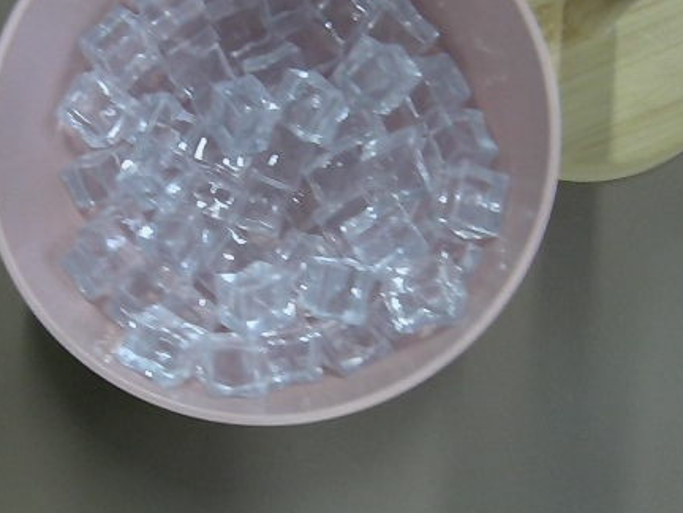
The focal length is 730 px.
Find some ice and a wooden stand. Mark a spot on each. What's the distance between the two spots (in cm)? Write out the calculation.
Ice: pixel (378, 76), depth ≈ 28.9 cm
Wooden stand: pixel (645, 15), depth ≈ 33.8 cm
Gap across the image ≈ 14.0 cm
Depth gap = 33.8 − 28.9 = 4.9 cm
Straight-line distance = √(gap across the image² + depth gap²) = √(14.0² + 4.9²) = 14.8 cm
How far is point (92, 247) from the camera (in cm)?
29.0
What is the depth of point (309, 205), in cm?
30.6
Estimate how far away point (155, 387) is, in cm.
26.0
